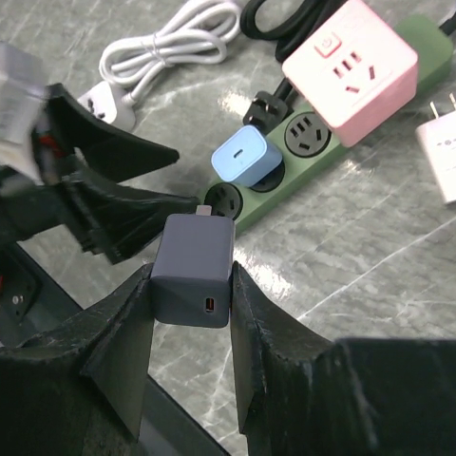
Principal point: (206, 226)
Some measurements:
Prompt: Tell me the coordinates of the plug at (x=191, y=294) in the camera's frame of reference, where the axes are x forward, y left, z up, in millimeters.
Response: (127, 5, -23)

